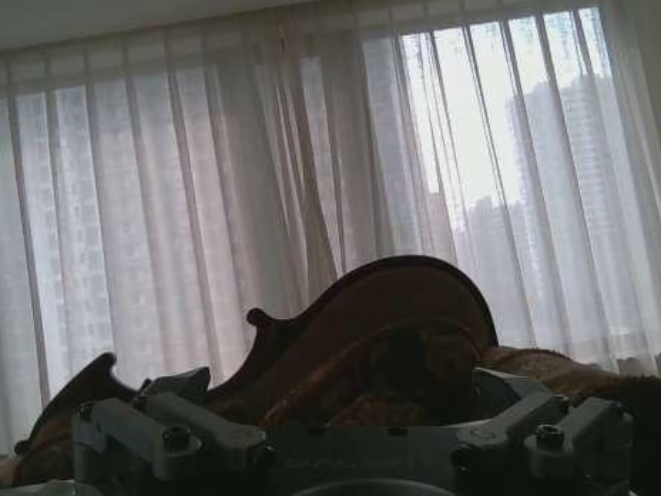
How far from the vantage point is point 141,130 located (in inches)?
100.50

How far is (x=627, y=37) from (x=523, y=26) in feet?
1.594

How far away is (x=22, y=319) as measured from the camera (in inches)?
97.30

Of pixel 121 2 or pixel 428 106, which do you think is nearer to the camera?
pixel 121 2

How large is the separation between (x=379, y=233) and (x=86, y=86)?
60.47 inches

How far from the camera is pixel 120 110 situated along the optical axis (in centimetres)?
255.9

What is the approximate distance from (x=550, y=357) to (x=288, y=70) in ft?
5.743

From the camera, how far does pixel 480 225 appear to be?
8.329 ft

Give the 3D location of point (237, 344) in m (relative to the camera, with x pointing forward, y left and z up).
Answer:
(2.475, 0.418, -0.431)

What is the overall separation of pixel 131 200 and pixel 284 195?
27.62 inches

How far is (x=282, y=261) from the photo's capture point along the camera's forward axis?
2511 mm

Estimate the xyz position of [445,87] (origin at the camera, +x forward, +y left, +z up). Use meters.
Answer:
(2.598, -0.533, 0.748)

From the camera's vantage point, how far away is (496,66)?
2603mm

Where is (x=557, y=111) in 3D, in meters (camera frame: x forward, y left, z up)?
(2.578, -1.047, 0.628)

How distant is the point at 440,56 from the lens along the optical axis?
261.3cm

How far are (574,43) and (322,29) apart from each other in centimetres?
118.3

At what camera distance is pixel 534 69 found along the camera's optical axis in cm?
259.5

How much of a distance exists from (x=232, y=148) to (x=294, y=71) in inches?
18.20

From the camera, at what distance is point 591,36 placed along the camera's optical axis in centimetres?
261.5

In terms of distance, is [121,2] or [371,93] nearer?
[121,2]
